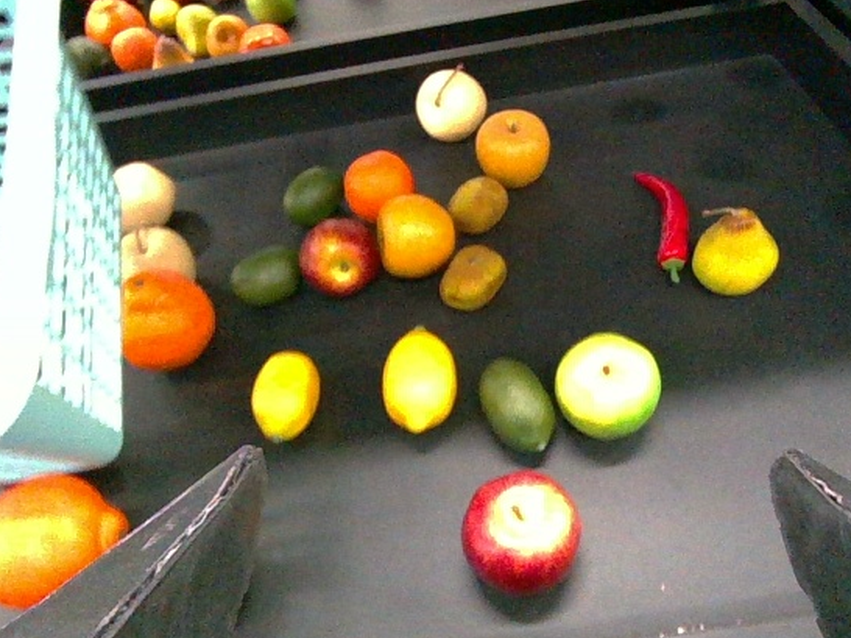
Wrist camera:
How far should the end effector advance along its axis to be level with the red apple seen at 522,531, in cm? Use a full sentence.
For the fingertips to be even with the red apple seen at 522,531, the arm must advance 21.8 cm.
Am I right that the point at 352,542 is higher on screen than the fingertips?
No.
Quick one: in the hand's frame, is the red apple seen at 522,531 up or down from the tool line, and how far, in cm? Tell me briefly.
The gripper should go 25.5 cm down.
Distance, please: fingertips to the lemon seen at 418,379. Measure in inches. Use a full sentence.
The distance from the fingertips to the lemon seen at 418,379 is 16.7 in.
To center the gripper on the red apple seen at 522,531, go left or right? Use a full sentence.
The side of the gripper that the red apple seen at 522,531 is on is the right.
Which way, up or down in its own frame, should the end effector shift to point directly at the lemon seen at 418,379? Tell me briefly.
It's down in the gripper's frame.
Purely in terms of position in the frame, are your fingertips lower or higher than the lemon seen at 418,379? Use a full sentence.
In the frame, the fingertips appear lower than the lemon seen at 418,379.
